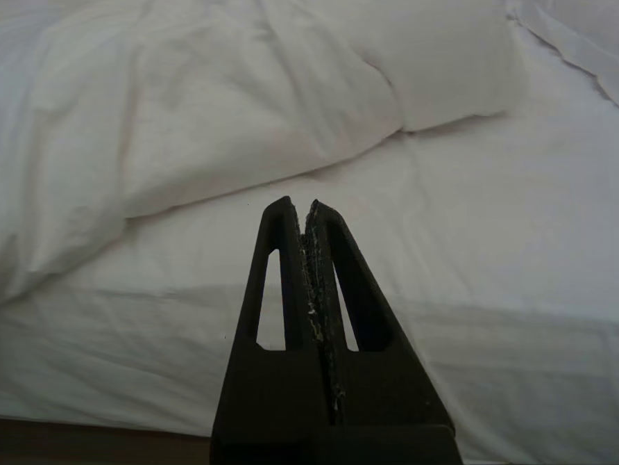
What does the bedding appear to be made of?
It appears to be made of woven fabric.

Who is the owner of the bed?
The photo cannot show that.

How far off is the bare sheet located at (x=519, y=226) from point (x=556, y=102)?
Just about 13.0 inches.

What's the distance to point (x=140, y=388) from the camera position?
I'd estimate 18.6 inches.

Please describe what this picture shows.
A closed black gripper is held above a bed with white, rumpled bedding.

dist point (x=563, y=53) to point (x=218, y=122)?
My estimate is 28.4 inches.

